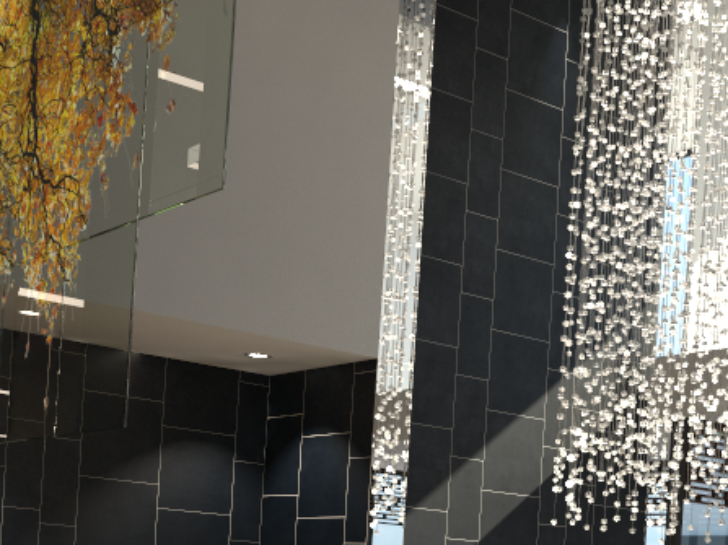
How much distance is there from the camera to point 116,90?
13.8ft

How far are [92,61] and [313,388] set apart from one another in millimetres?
5579

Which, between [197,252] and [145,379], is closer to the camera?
[197,252]

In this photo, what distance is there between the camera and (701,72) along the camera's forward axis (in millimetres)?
9227

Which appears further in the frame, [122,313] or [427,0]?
[427,0]

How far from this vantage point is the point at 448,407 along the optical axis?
9.52m

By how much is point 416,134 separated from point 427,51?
0.57 metres

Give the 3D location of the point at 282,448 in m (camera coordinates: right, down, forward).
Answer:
(-0.58, 1.23, 9.95)

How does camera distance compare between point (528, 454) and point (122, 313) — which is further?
point (528, 454)

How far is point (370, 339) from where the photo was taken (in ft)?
30.2

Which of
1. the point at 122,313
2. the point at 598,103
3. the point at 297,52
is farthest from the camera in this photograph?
the point at 598,103

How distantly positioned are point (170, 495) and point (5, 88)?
515 centimetres

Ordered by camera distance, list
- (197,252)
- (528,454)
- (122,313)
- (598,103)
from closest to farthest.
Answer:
(122,313), (197,252), (528,454), (598,103)

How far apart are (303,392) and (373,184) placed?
5.00 feet

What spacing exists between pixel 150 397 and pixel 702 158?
4800 millimetres

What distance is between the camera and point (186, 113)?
12.6 feet

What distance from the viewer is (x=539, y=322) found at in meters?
10.1

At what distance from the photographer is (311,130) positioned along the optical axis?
9.18 metres

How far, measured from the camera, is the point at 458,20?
395 inches

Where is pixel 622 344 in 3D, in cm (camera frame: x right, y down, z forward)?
(178, 49, 973)

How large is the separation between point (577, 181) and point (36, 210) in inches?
257

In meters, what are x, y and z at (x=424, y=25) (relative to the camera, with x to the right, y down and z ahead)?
(0.41, -1.58, 9.85)

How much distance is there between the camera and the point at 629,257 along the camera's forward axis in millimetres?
9985
